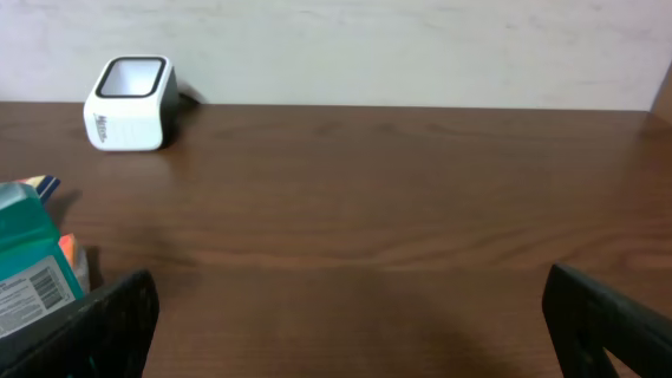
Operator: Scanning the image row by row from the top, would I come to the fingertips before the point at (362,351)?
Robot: yes
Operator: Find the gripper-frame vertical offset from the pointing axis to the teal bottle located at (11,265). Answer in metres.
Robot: down by 0.051
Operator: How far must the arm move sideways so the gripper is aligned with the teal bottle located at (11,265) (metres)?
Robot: left by 0.164
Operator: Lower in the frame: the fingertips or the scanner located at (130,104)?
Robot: the fingertips
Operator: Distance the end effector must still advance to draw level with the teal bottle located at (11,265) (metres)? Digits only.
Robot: 0.076
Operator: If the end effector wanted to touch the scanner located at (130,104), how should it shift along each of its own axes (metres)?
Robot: left by 0.247, down by 0.048, forward by 0.352
